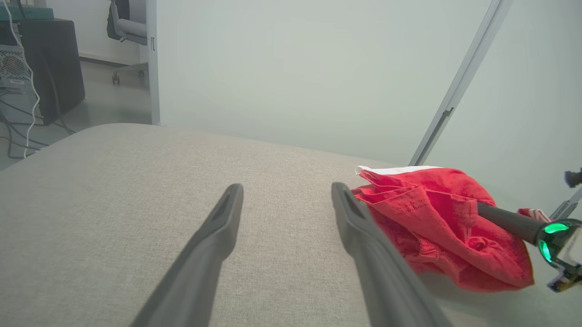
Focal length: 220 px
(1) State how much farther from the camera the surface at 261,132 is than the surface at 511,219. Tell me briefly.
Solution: About 57.5 centimetres.
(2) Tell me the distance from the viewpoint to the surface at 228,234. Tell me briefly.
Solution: Somewhere near 7.8 centimetres.
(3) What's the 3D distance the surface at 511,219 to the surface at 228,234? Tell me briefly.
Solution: My estimate is 30.2 centimetres.
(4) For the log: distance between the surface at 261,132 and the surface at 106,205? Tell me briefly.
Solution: Close to 59.8 centimetres.
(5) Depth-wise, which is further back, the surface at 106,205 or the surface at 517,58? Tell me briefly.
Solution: The surface at 517,58, I'd say.
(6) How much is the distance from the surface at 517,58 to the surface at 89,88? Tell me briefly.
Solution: My estimate is 275.2 centimetres.
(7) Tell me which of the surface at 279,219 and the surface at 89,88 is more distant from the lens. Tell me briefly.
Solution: The surface at 89,88, by depth.
